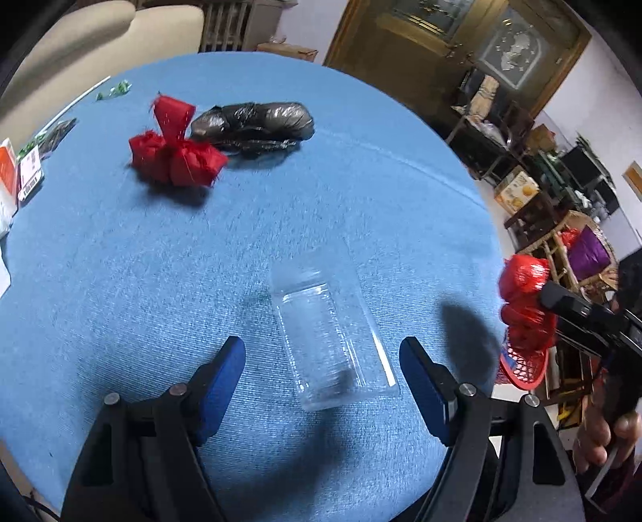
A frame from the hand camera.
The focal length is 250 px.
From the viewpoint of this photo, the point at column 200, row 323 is 136 millimetres away.
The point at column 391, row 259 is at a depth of 205 millimetres.
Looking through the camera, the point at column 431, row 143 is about 383 millimetres away.
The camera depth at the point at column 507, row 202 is 1772 millimetres.
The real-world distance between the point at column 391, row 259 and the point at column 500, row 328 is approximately 152 millimetres.
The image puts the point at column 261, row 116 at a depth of 197 millimetres.
